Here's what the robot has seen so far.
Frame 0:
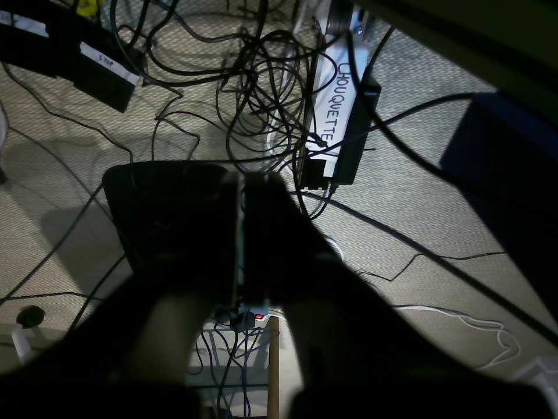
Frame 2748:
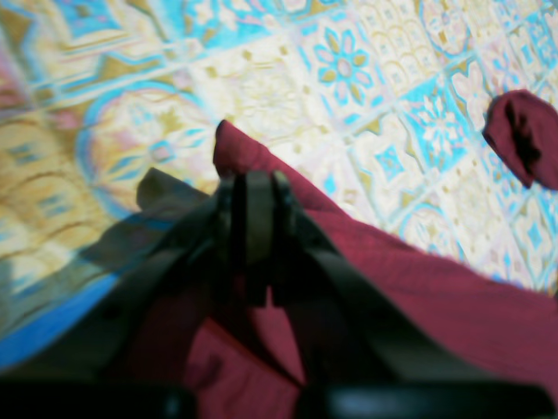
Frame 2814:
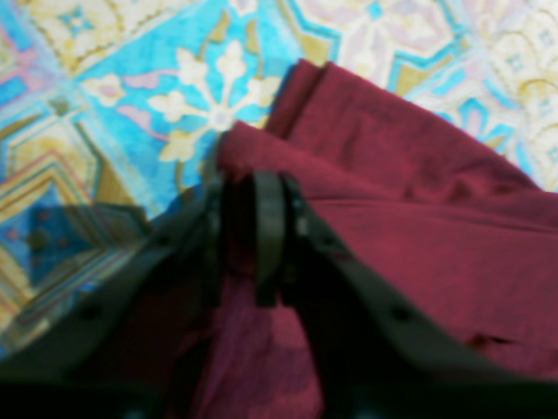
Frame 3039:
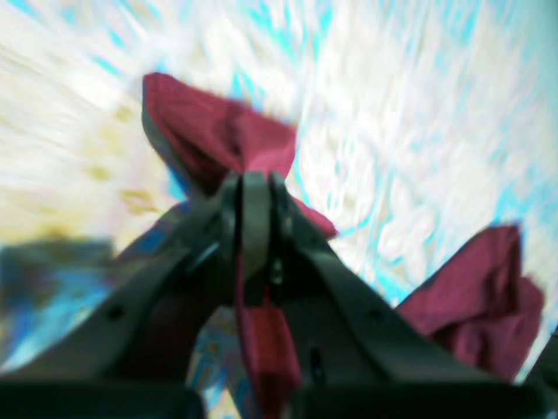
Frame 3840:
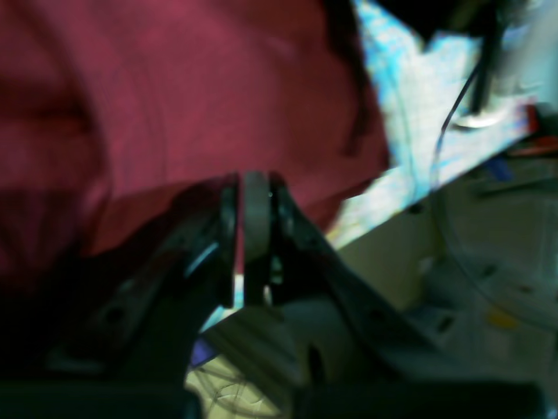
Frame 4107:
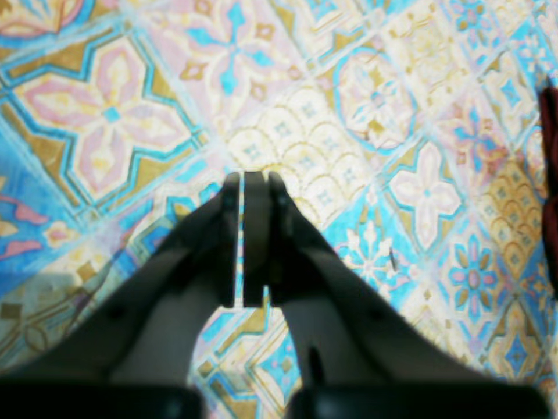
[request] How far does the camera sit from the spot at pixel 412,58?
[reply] about 286 mm
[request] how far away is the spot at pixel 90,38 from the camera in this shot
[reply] about 163 mm
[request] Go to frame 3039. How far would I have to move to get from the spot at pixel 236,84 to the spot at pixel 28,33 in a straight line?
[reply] about 104 mm
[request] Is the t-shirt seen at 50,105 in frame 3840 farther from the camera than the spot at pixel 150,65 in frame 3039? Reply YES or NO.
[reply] NO
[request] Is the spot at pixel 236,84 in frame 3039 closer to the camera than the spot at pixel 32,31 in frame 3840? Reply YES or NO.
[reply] NO
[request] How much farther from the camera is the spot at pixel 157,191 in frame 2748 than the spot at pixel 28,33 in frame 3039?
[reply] 47 mm
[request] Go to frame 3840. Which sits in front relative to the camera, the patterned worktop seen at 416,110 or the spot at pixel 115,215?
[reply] the spot at pixel 115,215
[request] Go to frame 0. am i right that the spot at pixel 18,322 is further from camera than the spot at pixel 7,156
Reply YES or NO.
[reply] YES
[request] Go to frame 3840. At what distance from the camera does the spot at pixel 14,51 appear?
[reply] about 106 mm
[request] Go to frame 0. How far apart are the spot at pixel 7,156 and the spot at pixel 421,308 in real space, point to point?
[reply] about 1322 mm
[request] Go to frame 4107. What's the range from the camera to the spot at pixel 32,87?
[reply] about 147 mm
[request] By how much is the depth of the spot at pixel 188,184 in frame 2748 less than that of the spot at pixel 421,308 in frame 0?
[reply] 974 mm
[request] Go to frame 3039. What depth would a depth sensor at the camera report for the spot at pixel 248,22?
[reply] about 198 mm
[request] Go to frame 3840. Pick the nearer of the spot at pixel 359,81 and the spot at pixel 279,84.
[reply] the spot at pixel 279,84
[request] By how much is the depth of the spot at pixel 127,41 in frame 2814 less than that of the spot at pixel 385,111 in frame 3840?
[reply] 145 mm
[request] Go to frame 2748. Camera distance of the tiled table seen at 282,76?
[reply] about 237 mm
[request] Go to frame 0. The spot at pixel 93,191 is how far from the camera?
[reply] about 753 mm
